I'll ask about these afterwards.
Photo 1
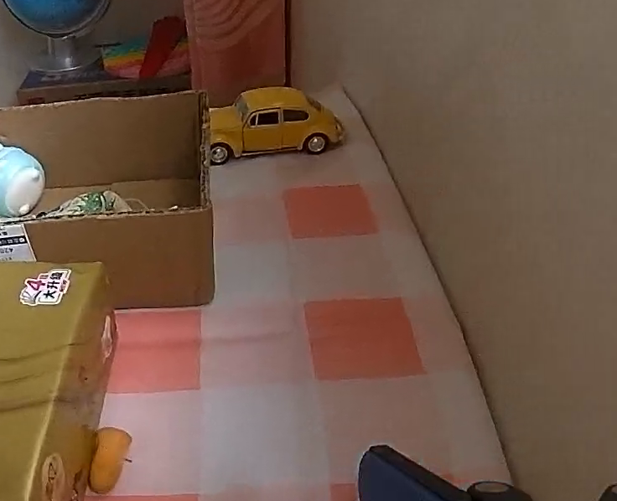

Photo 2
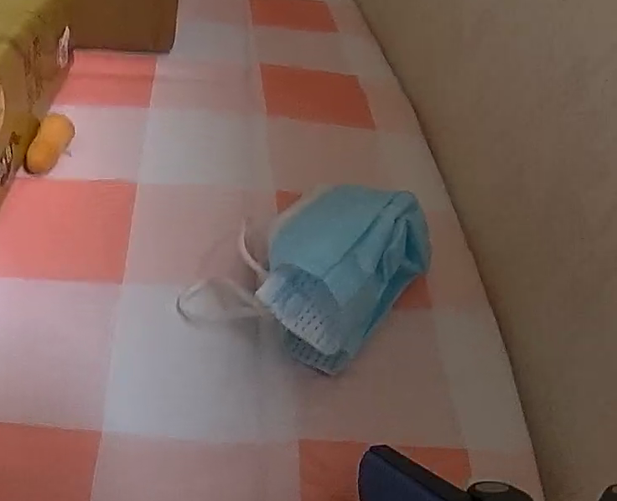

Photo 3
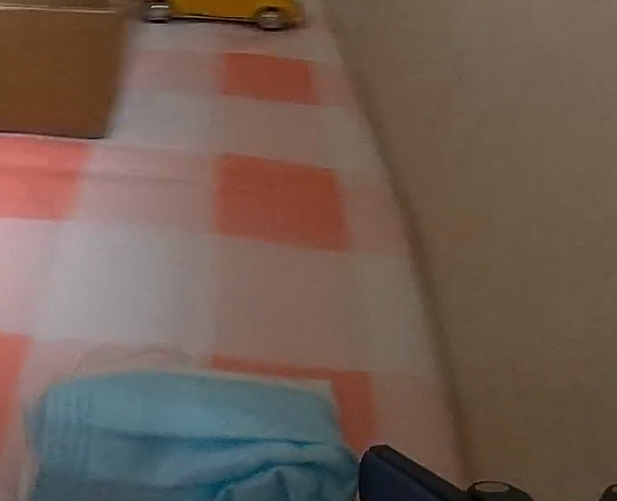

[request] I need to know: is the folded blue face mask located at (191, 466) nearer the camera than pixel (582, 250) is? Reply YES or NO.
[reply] YES
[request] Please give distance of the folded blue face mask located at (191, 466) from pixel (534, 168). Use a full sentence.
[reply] distance from the folded blue face mask located at (191, 466) to pixel (534, 168) is roughly 13.7 cm
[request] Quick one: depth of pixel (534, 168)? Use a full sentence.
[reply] In this image, the depth of pixel (534, 168) is roughly 18.5 cm.
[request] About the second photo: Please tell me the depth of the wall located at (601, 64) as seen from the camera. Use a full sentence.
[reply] The z-distance from the camera to the wall located at (601, 64) is 18.9 cm.
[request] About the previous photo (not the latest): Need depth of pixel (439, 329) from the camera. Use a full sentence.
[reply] The distance from the camera to pixel (439, 329) is 22.2 cm.
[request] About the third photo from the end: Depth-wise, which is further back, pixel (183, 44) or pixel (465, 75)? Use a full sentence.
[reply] Of pixel (183, 44) and pixel (465, 75), the one farther from the camera is pixel (183, 44).
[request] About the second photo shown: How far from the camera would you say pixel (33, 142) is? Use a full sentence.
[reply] The camera sees pixel (33, 142) at a depth of 24.0 cm.
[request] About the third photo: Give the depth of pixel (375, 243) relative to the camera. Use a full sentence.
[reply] From where the picture was taken, pixel (375, 243) is about 25.8 cm away.
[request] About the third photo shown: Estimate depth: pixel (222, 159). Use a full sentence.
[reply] The camera depth at pixel (222, 159) is 27.8 cm.
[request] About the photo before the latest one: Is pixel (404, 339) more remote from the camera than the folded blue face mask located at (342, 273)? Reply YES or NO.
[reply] YES
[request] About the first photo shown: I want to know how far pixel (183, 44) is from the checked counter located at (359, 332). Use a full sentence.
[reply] From pixel (183, 44) to the checked counter located at (359, 332) it is 96.2 cm.
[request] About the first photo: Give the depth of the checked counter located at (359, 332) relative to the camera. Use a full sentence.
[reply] The camera's distance to the checked counter located at (359, 332) comes out to 32.6 cm.
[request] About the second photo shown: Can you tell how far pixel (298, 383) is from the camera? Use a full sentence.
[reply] The distance between the lens and pixel (298, 383) is 19.0 cm.
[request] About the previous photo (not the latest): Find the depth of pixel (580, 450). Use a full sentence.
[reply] From where the picture was taken, pixel (580, 450) is about 18.1 cm away.
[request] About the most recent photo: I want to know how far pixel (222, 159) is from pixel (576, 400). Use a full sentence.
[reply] Pixel (222, 159) and pixel (576, 400) are 18.6 cm apart.
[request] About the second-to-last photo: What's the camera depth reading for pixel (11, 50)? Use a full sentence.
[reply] The camera's distance to pixel (11, 50) comes out to 19.9 cm.
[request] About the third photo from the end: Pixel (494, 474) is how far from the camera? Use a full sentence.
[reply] The range from the camera to pixel (494, 474) is 26.3 cm.
